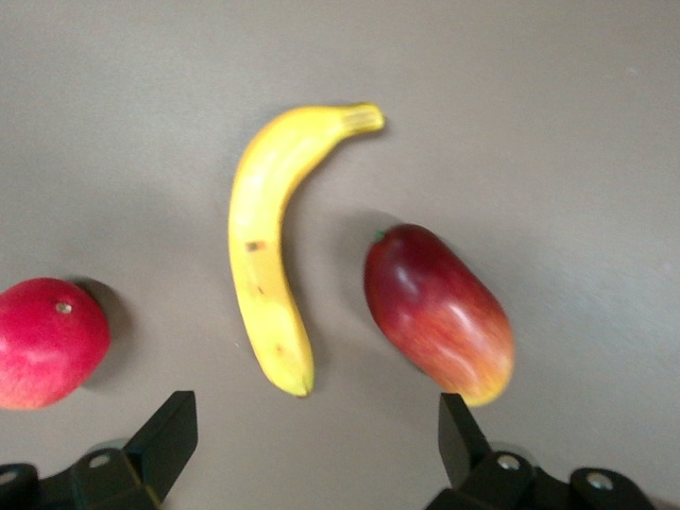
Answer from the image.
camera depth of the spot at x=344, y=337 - 11.4 in
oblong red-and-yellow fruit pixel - x=438, y=310
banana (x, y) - x=267, y=244
